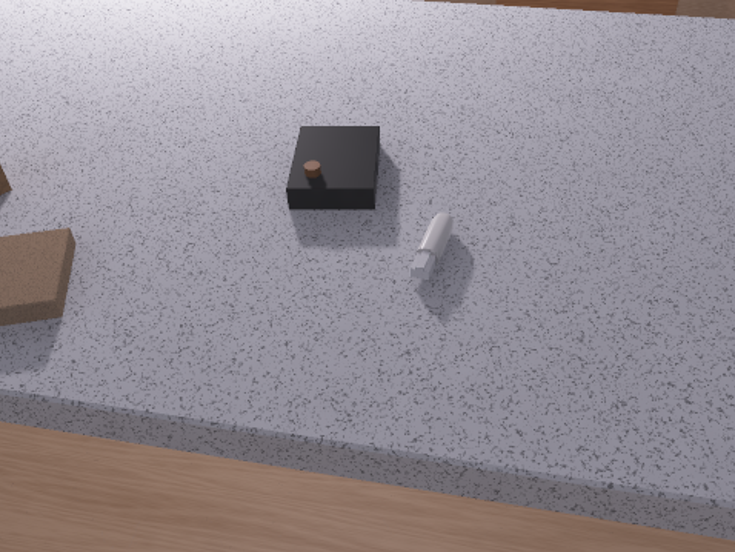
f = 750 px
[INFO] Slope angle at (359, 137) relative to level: 0°
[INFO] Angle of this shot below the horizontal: 42°
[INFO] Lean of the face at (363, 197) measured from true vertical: 1°
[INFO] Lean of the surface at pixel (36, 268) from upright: 90°
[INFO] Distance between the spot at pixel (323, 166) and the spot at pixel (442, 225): 98 millimeters
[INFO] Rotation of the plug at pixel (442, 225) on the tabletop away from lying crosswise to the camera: 70°
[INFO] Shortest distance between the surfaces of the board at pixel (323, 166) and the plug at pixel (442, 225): 44 millimeters
